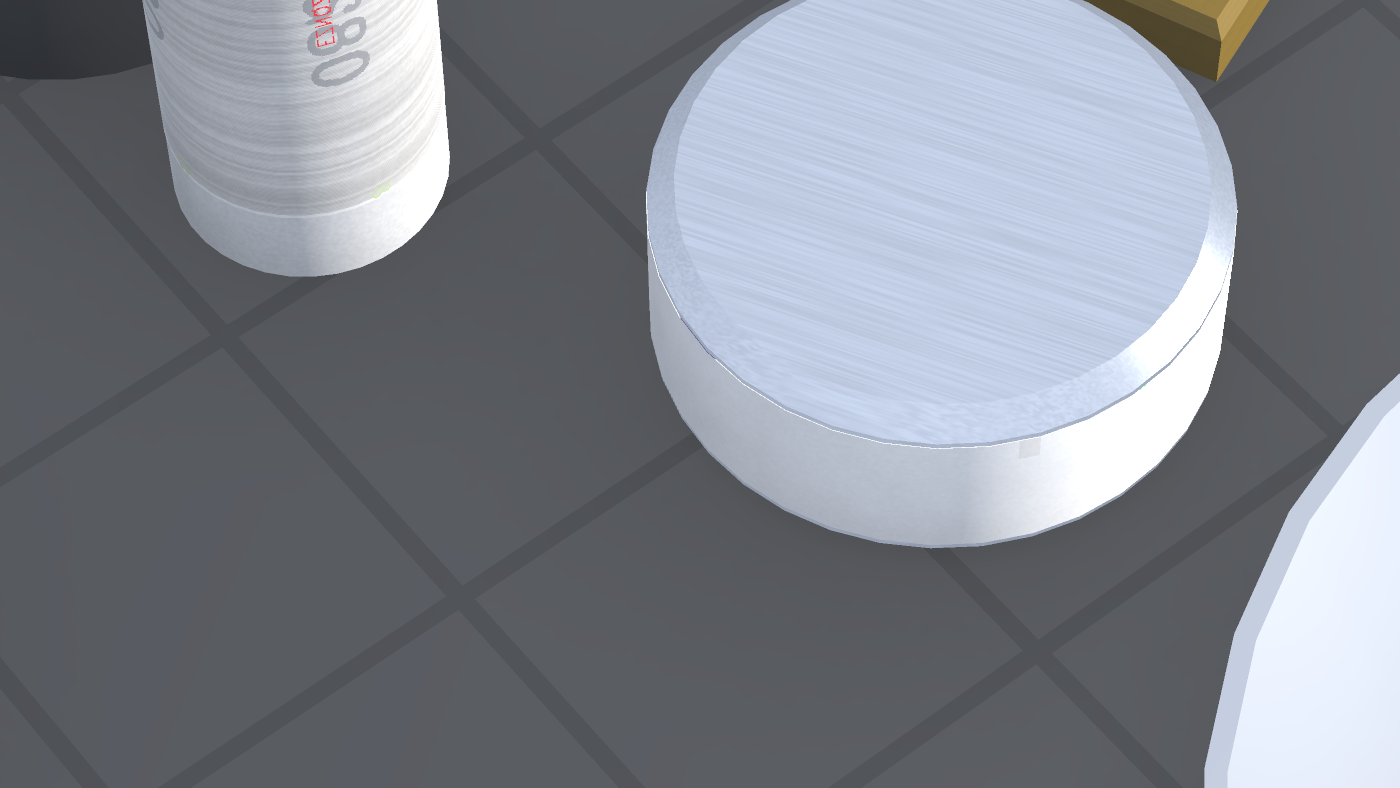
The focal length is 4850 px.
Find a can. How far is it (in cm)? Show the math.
Pixel: (939, 262)
Endpoints: (648, 274), (1230, 274)
Span in the image = 1230 - 648 = 582 px
Real span ≈ 8.3 cm
Distance from the camera = focal length * real span / span in the image = 4850 * 8.3 / 582 = 69.2 cm
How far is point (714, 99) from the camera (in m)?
0.70
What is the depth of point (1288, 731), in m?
0.65
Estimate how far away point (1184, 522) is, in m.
0.70
